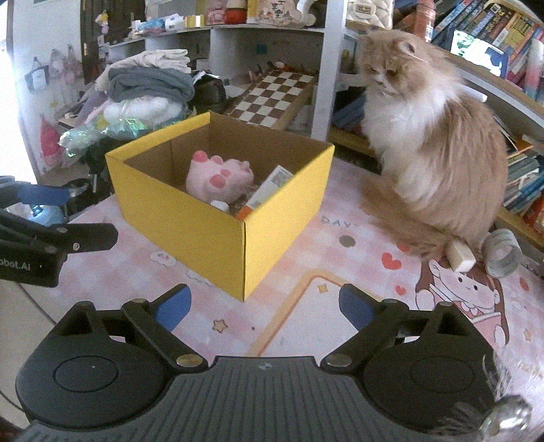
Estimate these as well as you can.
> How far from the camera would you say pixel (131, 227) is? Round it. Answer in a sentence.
From the lens, pixel (131, 227) is about 35 cm away.
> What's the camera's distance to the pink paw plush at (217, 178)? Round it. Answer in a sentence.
Relative to the camera, the pink paw plush at (217, 178) sits at a depth of 34 cm.
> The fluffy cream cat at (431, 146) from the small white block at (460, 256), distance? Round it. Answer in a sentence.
The distance of the fluffy cream cat at (431, 146) from the small white block at (460, 256) is about 18 cm.
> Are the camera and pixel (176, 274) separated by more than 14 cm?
yes
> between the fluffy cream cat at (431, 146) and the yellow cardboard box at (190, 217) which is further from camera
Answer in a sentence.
Of the fluffy cream cat at (431, 146) and the yellow cardboard box at (190, 217), the more distant from the viewpoint is the fluffy cream cat.
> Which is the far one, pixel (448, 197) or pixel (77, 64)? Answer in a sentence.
Between pixel (448, 197) and pixel (77, 64), the more distant from the lens is pixel (77, 64).
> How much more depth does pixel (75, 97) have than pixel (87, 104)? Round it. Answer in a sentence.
In this image, pixel (75, 97) is behind pixel (87, 104) by roughly 97 cm.
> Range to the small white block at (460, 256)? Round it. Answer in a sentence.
The photo places the small white block at (460, 256) at a depth of 31 cm.
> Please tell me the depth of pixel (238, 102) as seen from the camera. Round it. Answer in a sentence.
As far as I can tell, pixel (238, 102) is 58 cm from the camera.
